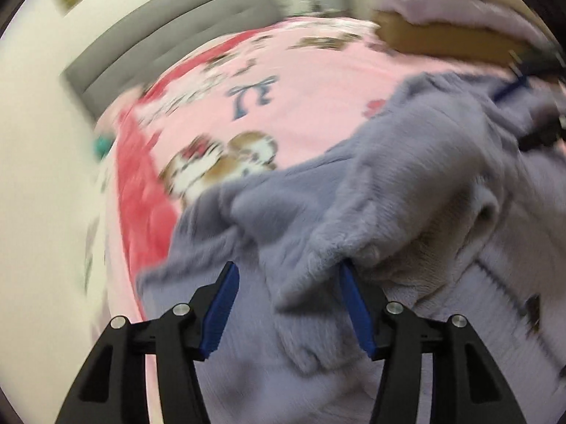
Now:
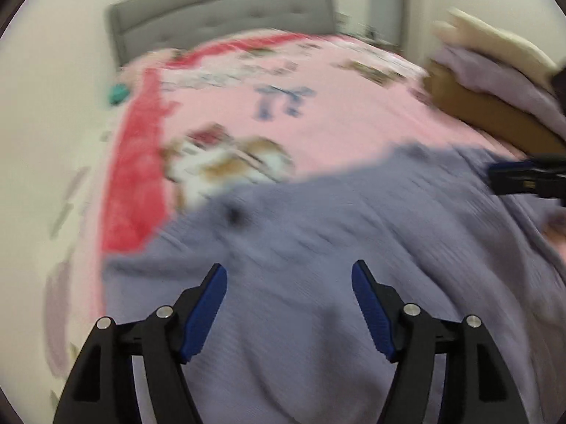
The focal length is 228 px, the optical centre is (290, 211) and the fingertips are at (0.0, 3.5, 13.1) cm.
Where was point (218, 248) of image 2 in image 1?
[229, 245]
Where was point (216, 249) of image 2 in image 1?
[229, 247]
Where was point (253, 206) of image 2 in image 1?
[251, 194]
